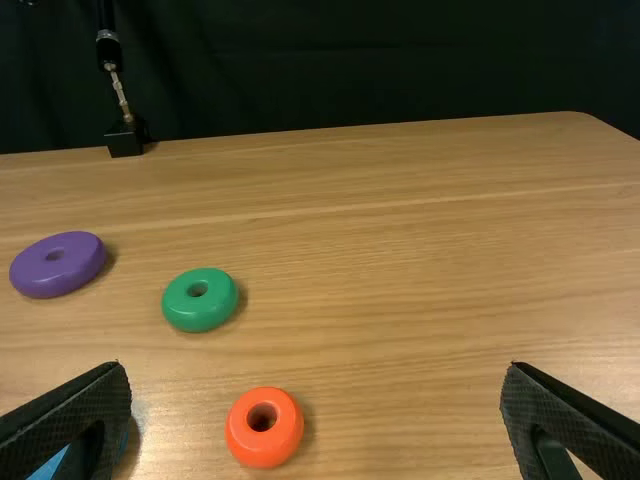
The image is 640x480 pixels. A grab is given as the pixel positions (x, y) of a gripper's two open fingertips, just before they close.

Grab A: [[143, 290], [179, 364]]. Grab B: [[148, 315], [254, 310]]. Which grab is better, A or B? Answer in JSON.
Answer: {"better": "B", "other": "slips"}

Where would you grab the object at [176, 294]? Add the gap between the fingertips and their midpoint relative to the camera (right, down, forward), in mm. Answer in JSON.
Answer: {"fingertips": [[151, 323], [250, 288]], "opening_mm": 79, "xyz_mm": [-88, 50, 308]}

